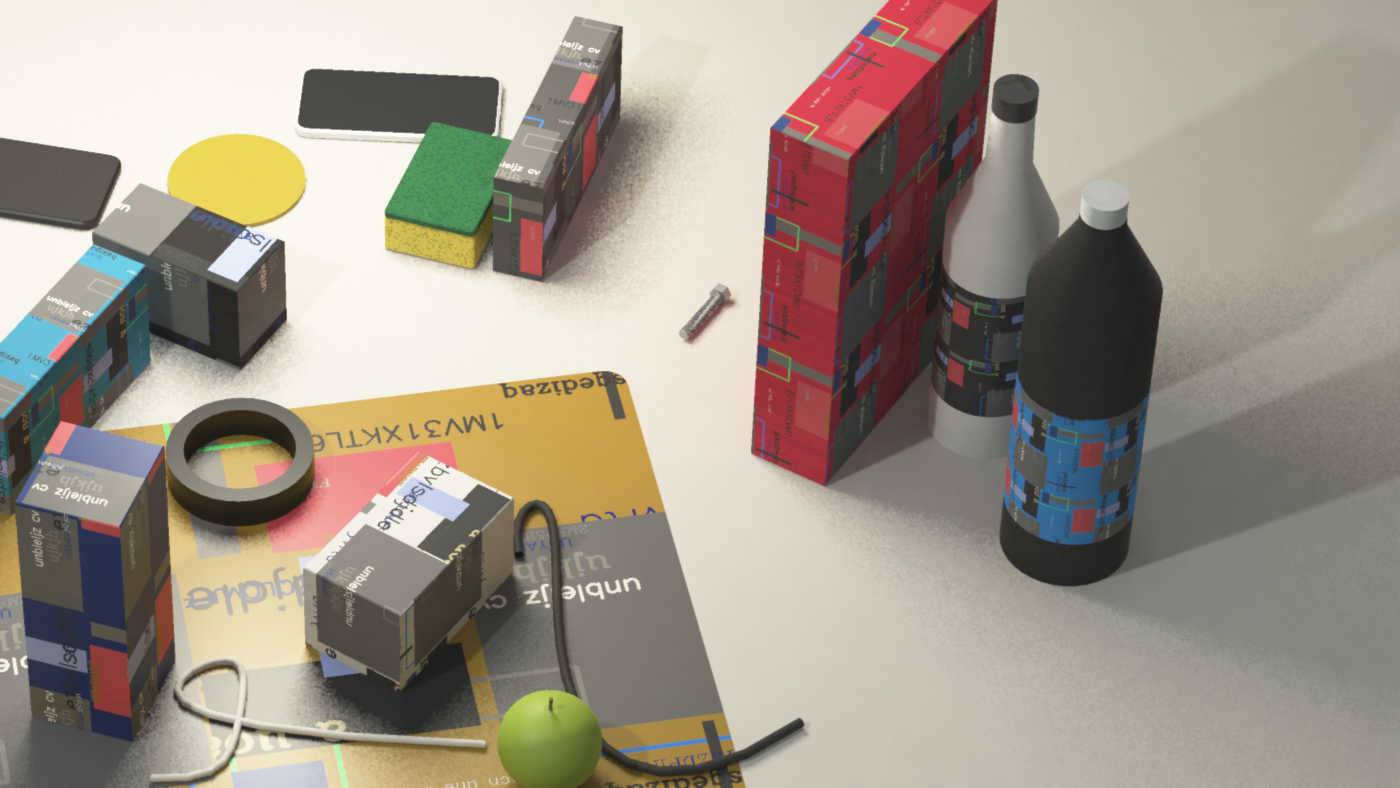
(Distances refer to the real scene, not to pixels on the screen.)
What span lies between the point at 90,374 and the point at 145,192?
0.528 feet

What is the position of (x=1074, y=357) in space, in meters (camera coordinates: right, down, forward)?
(0.240, -0.023, 3.282)

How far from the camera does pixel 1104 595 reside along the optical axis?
3420 mm

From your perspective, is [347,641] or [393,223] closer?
[347,641]

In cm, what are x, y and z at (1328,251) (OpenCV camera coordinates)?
(45.2, -10.2, 367.7)

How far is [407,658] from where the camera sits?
3.321 m

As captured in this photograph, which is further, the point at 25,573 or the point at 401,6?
the point at 401,6

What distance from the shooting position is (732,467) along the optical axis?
3496mm

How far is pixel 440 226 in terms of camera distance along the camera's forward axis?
3610 millimetres

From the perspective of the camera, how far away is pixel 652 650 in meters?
3.369

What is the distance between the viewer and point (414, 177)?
364.4 centimetres

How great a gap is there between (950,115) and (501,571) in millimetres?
427

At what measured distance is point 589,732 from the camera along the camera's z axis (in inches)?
127.77

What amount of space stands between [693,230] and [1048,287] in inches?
18.09

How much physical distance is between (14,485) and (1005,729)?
2.240 feet

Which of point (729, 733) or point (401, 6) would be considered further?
point (401, 6)

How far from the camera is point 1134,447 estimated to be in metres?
3.359
